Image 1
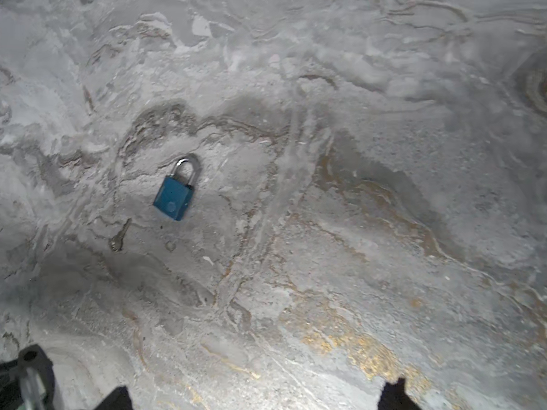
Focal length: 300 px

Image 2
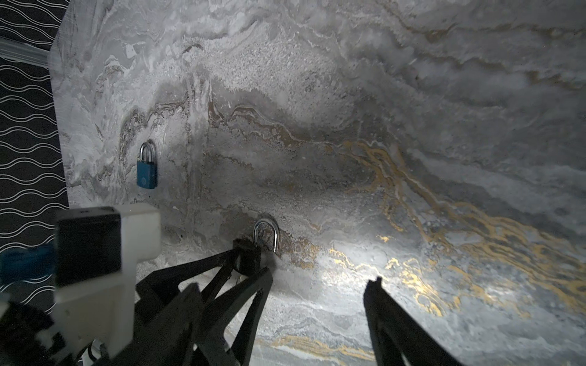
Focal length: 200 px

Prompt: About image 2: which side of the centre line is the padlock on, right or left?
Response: left

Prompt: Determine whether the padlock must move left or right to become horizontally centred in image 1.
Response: right

